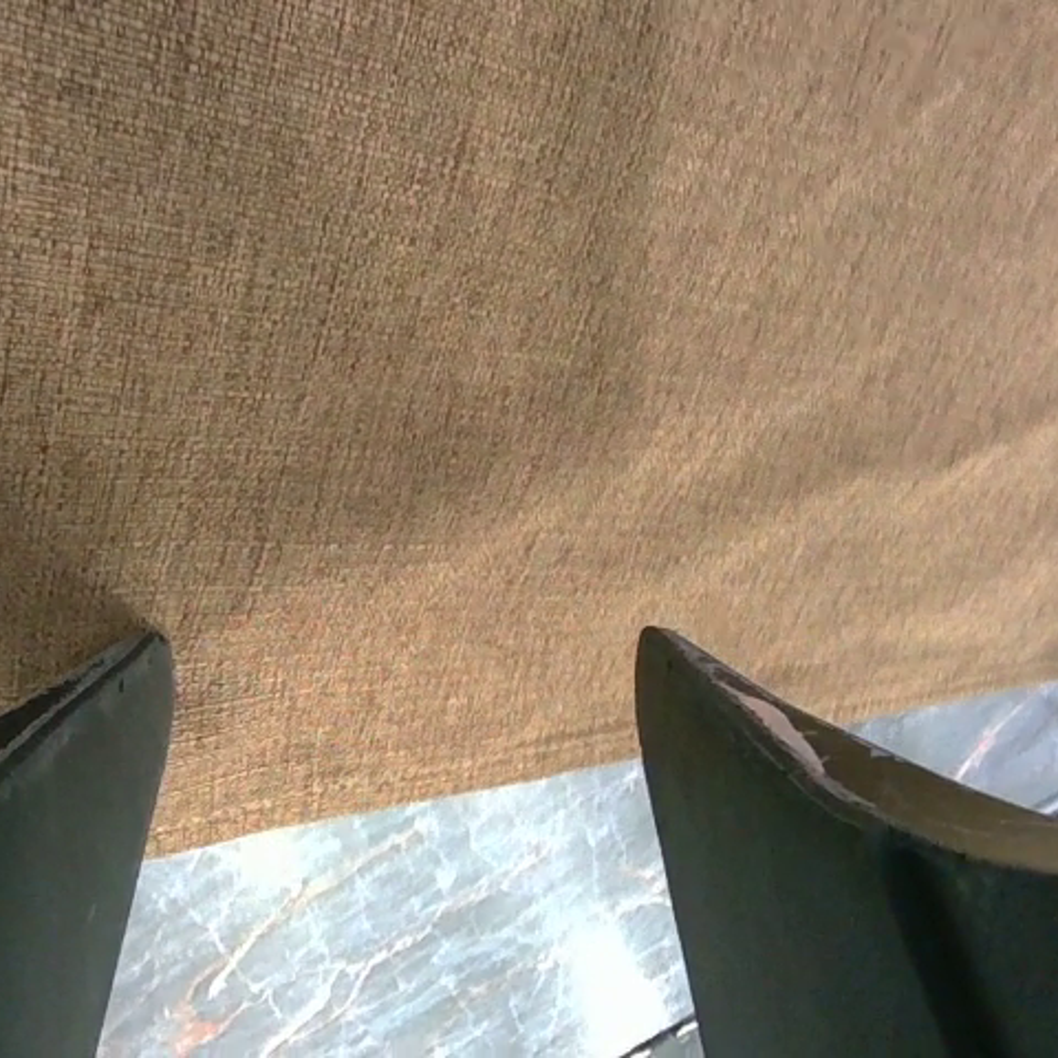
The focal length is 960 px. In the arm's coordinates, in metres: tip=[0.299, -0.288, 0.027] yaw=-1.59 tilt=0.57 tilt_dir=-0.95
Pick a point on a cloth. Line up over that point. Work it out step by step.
Cloth: pixel (441, 340)
Where the gripper would land: (350, 596)
Error right in the picture: about 0.016 m
Error up in the picture: about 0.043 m
Picture right, in the arm's axes = (cos(yaw), sin(yaw)) = (cos(-1.59), sin(-1.59)) = (-0.019, -1.000)
Picture up, in the arm's axes = (-sin(yaw), cos(yaw)) = (1.000, -0.019)
Move = error right * picture right + error up * picture up = 0.016 * (-0.019, -1.000) + 0.043 * (1.000, -0.019) = (0.043, -0.017) m
Target = tip + move = (0.299, -0.288) + (0.043, -0.017) = (0.342, -0.305) m
Distance to move = sqrt(0.043^2 + (-0.017)^2) = 0.046 m
Already lined up (within 0.02 m)? 0.046 >= 0.02, so no
